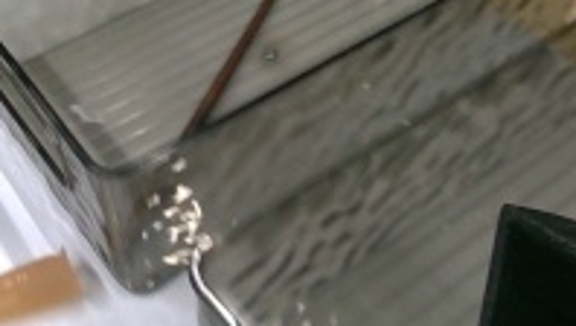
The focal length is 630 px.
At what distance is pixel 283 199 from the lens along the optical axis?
174 millimetres

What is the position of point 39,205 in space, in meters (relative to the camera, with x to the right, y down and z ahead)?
(-0.106, 0.018, 0.257)

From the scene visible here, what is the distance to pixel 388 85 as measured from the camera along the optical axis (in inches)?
9.96

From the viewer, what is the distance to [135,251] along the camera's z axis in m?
0.210

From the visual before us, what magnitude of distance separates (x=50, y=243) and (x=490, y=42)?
0.669 ft

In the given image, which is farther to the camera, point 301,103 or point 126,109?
point 126,109

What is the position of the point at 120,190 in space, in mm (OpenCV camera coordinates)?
(-49, 8, 179)

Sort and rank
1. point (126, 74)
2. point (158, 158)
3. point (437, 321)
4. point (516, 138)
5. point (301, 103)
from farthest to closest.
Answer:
1. point (126, 74)
2. point (516, 138)
3. point (437, 321)
4. point (301, 103)
5. point (158, 158)

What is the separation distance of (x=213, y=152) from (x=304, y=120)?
0.040m

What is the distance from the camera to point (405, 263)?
0.255 meters

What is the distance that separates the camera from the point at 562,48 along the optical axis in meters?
0.243

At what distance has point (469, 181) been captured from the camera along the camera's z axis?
0.922 feet

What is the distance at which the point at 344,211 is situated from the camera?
20.9 cm

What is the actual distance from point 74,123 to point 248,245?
0.484 feet

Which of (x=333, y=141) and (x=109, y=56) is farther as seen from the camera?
(x=109, y=56)

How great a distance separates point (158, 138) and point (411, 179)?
0.115 metres

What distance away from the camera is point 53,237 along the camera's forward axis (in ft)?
0.811

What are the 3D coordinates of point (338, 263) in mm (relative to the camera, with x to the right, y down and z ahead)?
(18, 37, 242)

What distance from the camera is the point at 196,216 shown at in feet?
0.716

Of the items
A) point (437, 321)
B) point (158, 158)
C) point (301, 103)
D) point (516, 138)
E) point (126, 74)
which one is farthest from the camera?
point (126, 74)

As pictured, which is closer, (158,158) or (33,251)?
(158,158)

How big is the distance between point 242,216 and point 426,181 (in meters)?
0.068

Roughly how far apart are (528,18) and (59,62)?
0.716ft
